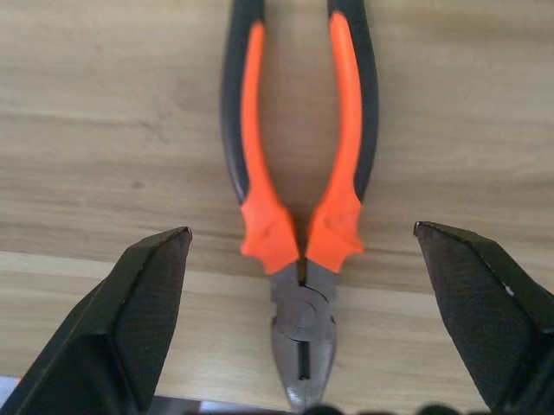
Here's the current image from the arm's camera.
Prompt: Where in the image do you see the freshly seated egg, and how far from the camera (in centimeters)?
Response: No freshly seated egg visible.

Prompt: If you measured straight from the surface at (14, 194) to the surface at (314, 267) with a ruler, what would you get? No need to be exact.
Response: Around 13 centimetres.

